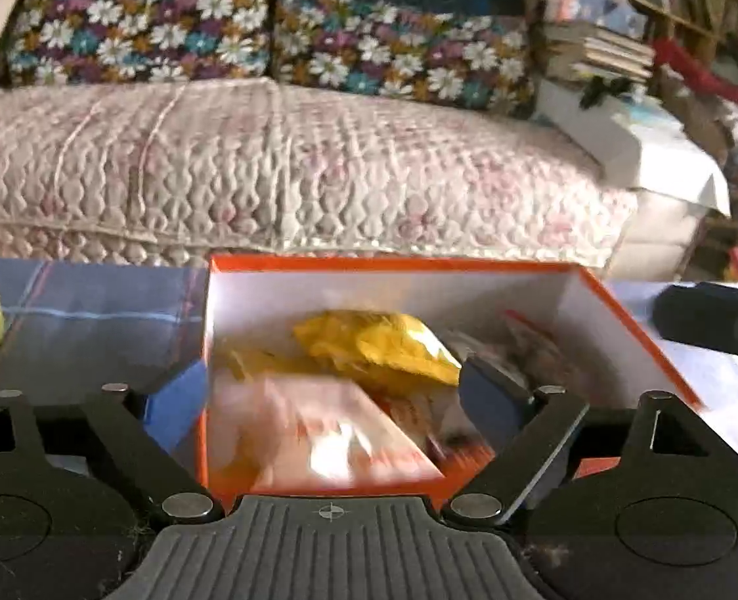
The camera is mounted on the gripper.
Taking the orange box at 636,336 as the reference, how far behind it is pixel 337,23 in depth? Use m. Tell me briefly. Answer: 0.847 meters.
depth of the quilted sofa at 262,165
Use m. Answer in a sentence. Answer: It's 0.760 meters away.
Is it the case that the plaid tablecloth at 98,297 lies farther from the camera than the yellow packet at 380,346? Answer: yes
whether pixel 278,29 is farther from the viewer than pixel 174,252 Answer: yes
